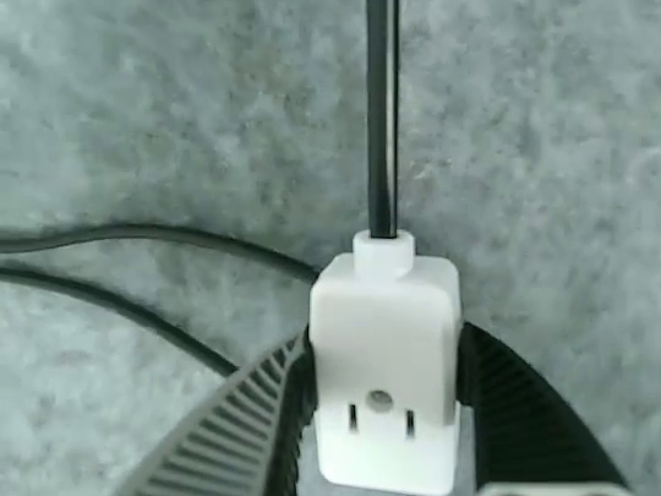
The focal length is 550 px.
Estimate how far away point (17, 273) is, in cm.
15.5
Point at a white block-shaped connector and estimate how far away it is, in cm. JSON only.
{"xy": [384, 303], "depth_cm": 10.8}
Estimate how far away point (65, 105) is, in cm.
14.3
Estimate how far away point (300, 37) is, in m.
0.13
